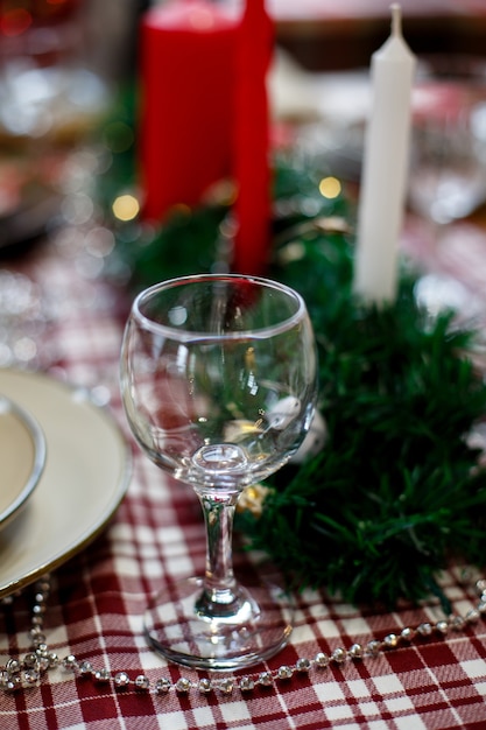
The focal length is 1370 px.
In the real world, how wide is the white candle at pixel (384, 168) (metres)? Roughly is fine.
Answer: 0.02m
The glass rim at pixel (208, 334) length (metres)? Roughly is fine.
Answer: 0.07m end to end.
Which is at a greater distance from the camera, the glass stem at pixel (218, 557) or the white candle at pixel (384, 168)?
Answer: The white candle is the more distant one.
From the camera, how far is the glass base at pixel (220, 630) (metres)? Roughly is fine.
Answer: The depth is 0.58m.
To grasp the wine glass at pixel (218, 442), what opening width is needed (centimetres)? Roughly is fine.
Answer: It measures about 7cm.
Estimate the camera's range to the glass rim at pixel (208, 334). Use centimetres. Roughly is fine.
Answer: About 54cm.
